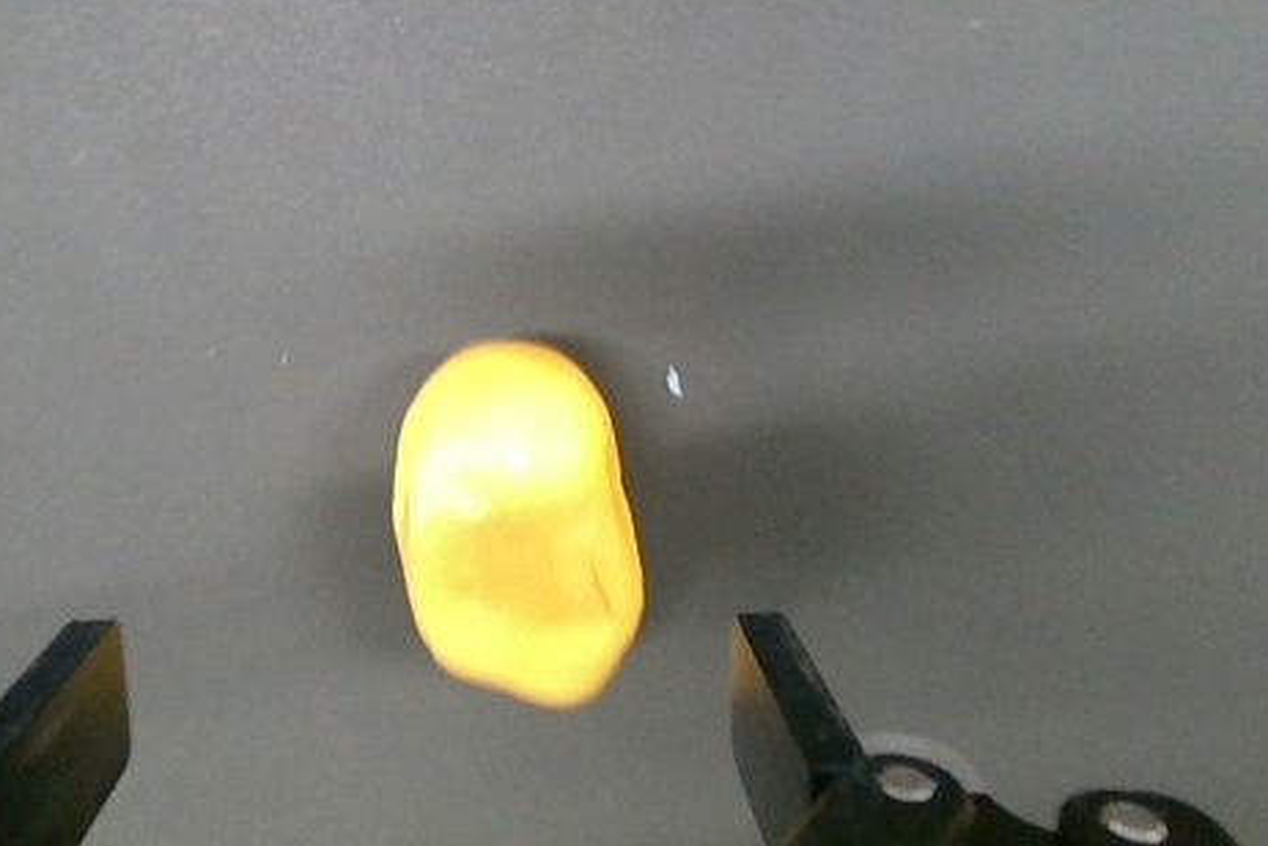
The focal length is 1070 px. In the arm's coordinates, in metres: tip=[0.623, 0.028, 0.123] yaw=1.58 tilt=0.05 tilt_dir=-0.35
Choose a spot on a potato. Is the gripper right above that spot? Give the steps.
Potato: at (514, 520)
Where the gripper would land: (463, 499)
Error right in the image ≈ 0.012 m
Error up in the image ≈ -0.005 m
Image right, in the arm's axes = (cos(yaw), sin(yaw)) = (cos(1.58), sin(1.58)) = (-0.009, 1.000)
Image up, in the arm's axes = (-sin(yaw), cos(yaw)) = (-1.000, -0.009)
Move = error right * image right + error up * image up = 0.012 * (-0.009, 1.000) + (-0.005) * (-1.000, -0.009) = (0.005, 0.012) m
Goal = tip + move = (0.623, 0.028) + (0.005, 0.012) = (0.628, 0.040) m
Distance to move = sqrt(0.005^2 + 0.012^2) = 0.013 m
Lined up (within 0.02 m)? 0.013 < 0.02, so yes
